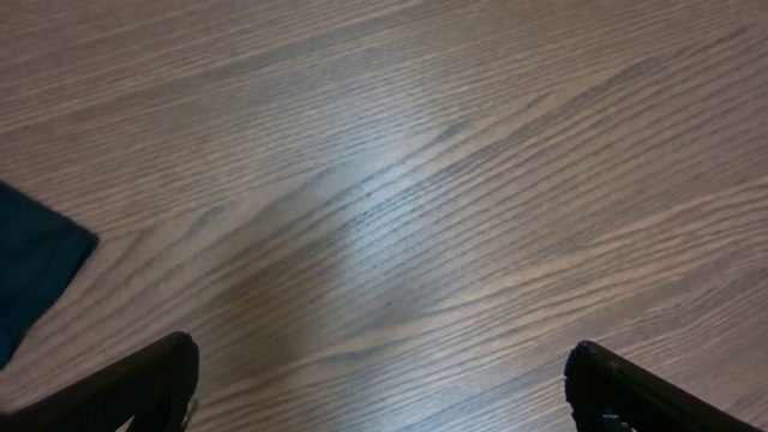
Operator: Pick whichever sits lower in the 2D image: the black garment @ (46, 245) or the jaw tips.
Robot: The jaw tips.
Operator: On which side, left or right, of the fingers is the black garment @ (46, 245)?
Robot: Left.
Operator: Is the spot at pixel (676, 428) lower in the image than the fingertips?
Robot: Yes.
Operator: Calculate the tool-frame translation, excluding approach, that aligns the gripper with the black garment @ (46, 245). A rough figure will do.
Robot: Left 0.22 metres and down 0.05 metres.
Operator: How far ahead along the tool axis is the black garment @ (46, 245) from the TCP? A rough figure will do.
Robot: 0.14 metres.
